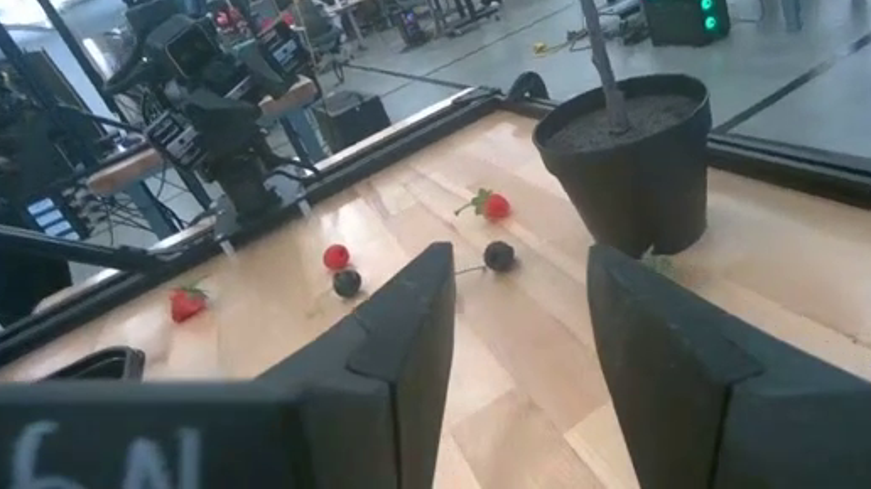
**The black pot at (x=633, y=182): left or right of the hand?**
Right, no doubt.

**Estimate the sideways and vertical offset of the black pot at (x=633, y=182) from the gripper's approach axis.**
Go 3.4 in to the right and 2.4 in down.

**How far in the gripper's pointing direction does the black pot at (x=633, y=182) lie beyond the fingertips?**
Roughly 8.8 in.

